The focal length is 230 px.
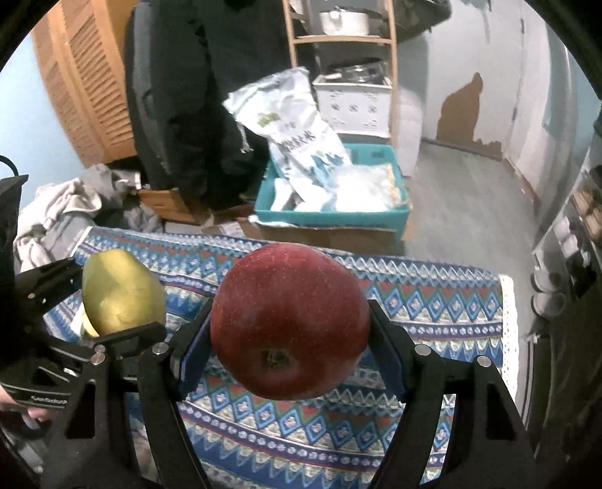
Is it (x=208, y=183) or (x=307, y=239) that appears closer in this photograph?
(x=307, y=239)

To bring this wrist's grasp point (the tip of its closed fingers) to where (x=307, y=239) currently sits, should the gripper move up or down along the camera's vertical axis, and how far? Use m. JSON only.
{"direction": "up", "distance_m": 0.047}

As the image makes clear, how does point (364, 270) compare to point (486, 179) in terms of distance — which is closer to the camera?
point (364, 270)

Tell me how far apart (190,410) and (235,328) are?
0.308m

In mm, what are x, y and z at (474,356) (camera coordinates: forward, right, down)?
(234, 273, 169)

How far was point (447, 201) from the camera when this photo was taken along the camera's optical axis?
91.0 centimetres

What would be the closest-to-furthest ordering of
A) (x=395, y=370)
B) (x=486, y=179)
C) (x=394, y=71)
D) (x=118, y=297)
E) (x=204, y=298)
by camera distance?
(x=395, y=370) → (x=118, y=297) → (x=204, y=298) → (x=394, y=71) → (x=486, y=179)

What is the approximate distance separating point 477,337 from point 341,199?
1.295ft

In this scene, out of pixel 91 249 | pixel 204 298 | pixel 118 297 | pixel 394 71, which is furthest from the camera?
pixel 91 249

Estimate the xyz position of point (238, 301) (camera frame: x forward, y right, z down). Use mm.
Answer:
(80, -19, 21)

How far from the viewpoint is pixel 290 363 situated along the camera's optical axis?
0.079 m

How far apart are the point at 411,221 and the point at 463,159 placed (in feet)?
2.549

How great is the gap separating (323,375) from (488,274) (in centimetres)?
38.1

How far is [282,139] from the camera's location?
480 millimetres

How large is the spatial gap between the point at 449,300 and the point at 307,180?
40.7 centimetres

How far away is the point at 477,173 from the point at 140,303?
1.566 m

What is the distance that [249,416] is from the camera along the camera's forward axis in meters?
0.253

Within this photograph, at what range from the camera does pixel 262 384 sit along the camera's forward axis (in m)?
0.080

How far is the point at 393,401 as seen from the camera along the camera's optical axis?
23.9 centimetres

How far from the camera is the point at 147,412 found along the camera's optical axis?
42 mm

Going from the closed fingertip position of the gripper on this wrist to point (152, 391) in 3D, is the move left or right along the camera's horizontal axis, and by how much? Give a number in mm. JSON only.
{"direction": "left", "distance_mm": 42}

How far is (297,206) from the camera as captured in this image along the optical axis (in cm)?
57.8

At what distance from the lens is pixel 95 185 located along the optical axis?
686mm

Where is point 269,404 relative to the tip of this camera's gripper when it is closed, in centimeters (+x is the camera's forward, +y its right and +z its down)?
(13.6, -3.1, 18.7)

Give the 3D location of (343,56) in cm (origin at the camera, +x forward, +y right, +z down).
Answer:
(65.6, 19.8, -71.0)

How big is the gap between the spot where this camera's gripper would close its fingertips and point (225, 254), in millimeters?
309
